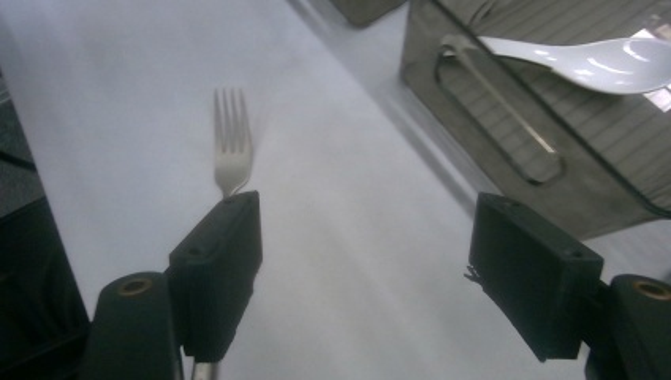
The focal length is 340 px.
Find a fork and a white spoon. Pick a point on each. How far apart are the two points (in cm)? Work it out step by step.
Fork: pixel (231, 121), depth ≈ 23.4 cm
White spoon: pixel (621, 67), depth ≈ 20.7 cm
Offset across the image ≈ 24.6 cm
Depth offset = 23.4 − 20.7 = 2.7 cm
Total distance = √(offset across the image² + depth offset²) = √(24.6² + 2.7²) = 24.7 cm
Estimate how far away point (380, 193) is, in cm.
21.1
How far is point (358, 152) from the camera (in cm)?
22.1
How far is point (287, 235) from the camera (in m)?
0.206
